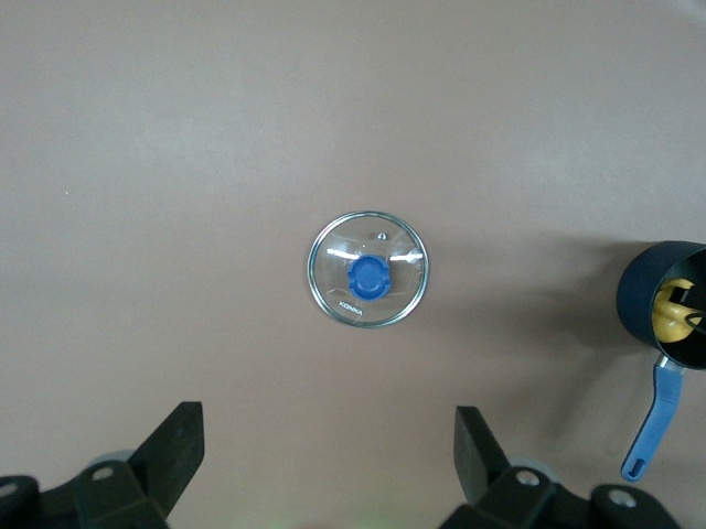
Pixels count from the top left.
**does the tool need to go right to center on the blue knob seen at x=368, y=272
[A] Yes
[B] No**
[A] Yes

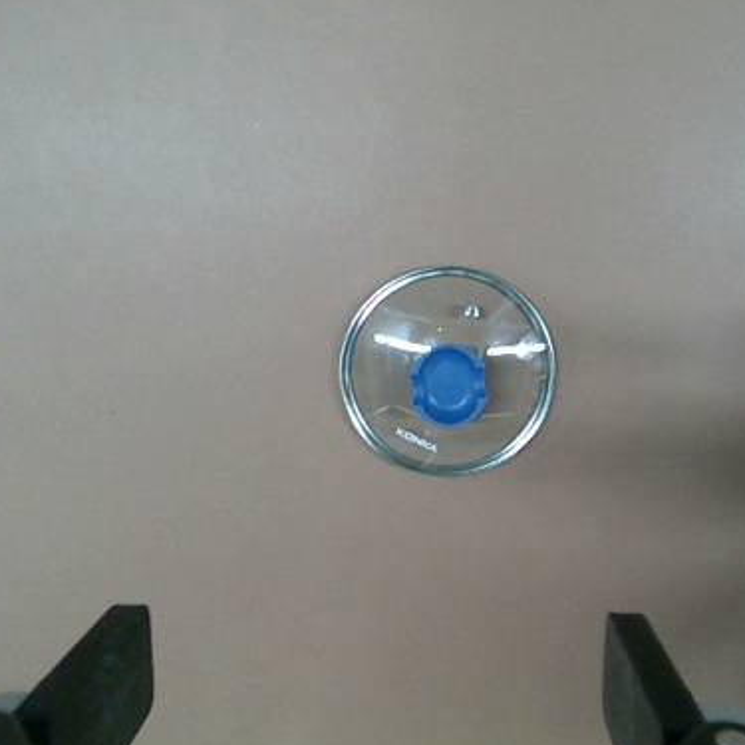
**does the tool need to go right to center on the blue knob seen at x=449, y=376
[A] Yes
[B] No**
[A] Yes

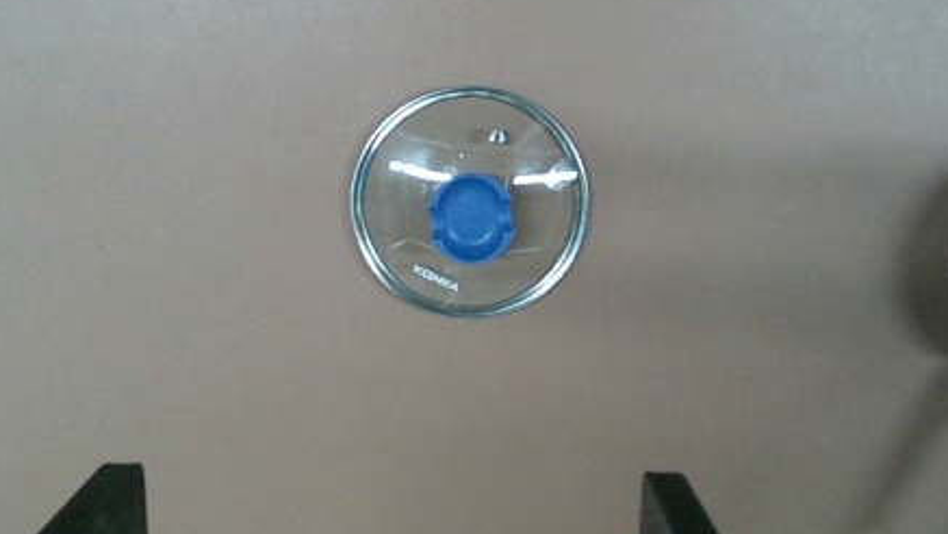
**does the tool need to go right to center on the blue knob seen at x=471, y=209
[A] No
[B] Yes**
[B] Yes

